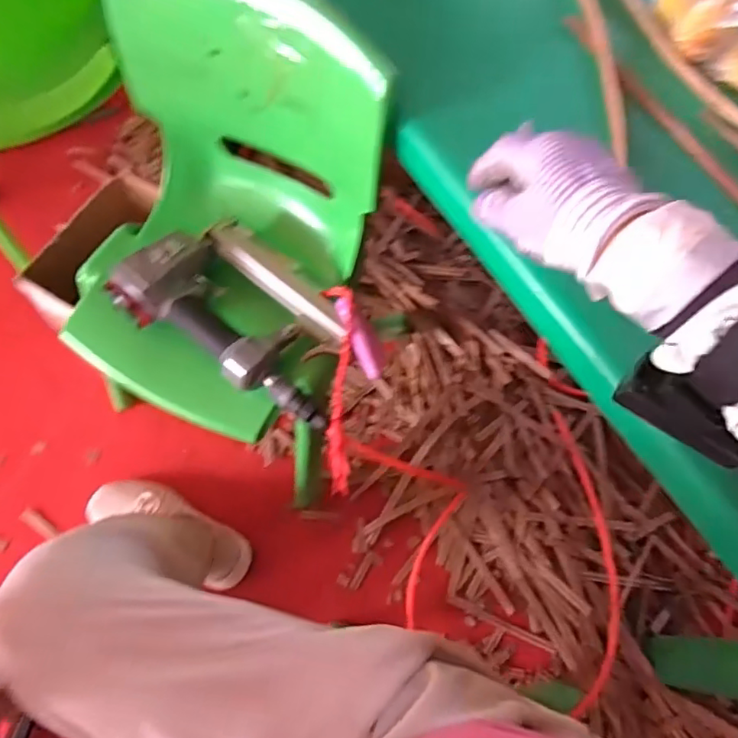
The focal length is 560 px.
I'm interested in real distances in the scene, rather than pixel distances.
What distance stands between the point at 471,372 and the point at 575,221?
54.2cm

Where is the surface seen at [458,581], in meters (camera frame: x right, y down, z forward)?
(0.127, 0.301, 0.797)

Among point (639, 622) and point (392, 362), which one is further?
point (392, 362)

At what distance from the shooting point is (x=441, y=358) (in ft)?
2.812

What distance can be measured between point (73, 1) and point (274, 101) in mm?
305

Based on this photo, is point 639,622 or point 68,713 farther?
point 639,622

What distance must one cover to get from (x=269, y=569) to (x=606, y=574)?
18.07 inches

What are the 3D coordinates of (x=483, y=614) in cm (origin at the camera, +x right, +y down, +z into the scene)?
(15.9, 34.0, 78.0)

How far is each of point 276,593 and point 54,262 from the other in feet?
1.830

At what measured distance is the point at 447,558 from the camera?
0.807m

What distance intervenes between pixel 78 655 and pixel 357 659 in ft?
0.616

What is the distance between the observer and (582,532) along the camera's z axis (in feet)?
2.552

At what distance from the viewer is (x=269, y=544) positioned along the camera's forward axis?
2.673 feet

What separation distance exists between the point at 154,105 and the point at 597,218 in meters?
0.514

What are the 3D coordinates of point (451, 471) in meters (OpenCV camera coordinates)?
(0.121, 0.150, 0.823)

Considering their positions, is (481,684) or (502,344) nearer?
(481,684)

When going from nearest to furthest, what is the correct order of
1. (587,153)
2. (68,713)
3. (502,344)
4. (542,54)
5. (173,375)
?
(587,153) → (68,713) → (542,54) → (173,375) → (502,344)

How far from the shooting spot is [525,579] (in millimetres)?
781

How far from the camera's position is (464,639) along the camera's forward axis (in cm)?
76.7

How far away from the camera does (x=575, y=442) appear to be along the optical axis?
2.756ft

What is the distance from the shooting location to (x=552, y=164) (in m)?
0.304

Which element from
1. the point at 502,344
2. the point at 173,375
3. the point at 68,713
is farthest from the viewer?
the point at 502,344

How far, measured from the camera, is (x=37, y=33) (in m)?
0.638
